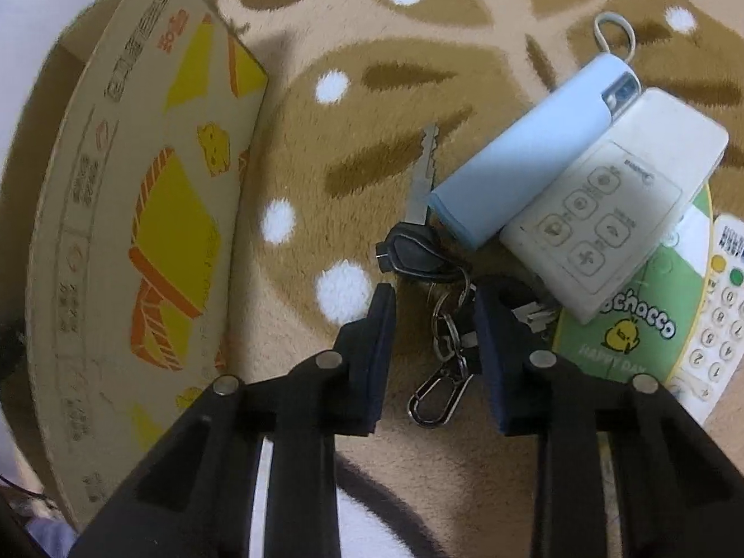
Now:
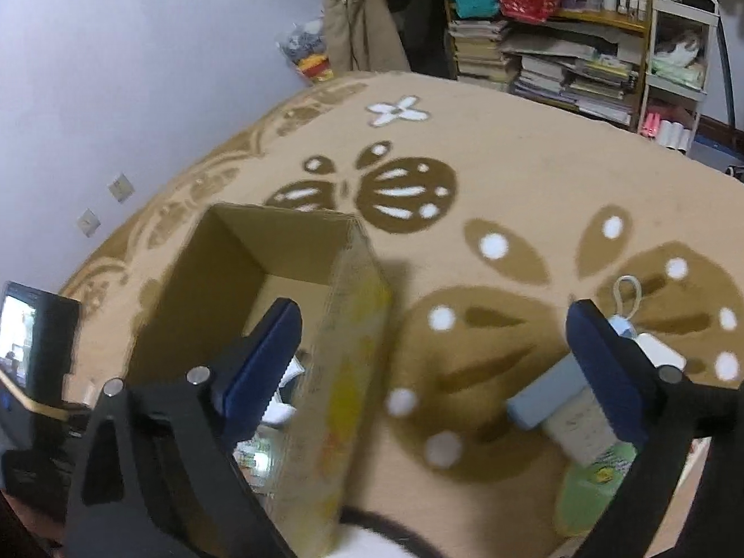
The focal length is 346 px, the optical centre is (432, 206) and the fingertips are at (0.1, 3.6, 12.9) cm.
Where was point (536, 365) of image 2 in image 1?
[478, 136]
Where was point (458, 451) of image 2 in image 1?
[362, 291]
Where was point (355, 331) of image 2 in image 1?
[179, 111]
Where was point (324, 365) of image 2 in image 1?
[96, 157]
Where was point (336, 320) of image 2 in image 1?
[122, 84]
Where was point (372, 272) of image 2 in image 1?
[215, 32]
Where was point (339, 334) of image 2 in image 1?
[130, 108]
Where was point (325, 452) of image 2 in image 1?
[150, 316]
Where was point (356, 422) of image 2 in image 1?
[221, 272]
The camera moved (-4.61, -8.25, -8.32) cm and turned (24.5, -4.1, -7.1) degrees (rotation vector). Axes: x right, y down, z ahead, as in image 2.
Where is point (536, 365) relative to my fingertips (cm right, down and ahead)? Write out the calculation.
Same point in image 1: (478, 136)
Lens distortion: too large to triangulate
Depth by eye ≈ 23.4 cm
Right of the camera ≈ 7.8 cm
Down from the camera ≈ 12.0 cm
From the fingertips = (right, down, depth) - fingertips = (7.8, 12.0, 23.4) - (0.1, 3.6, 12.9) = (7.7, 8.4, 10.5) cm
Would the fingertips close on that exact spot? no
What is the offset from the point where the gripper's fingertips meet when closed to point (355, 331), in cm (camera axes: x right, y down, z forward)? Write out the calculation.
Same point in image 1: (179, 111)
Lens distortion: too large to triangulate
Depth by eye ≈ 21.1 cm
Right of the camera ≈ -5.0 cm
Down from the camera ≈ 8.1 cm
From the fingertips = (right, down, depth) - fingertips = (-5.0, 8.1, 21.1) - (0.1, 3.6, 12.9) = (-5.1, 4.5, 8.2) cm
Would the fingertips close on that exact spot? no
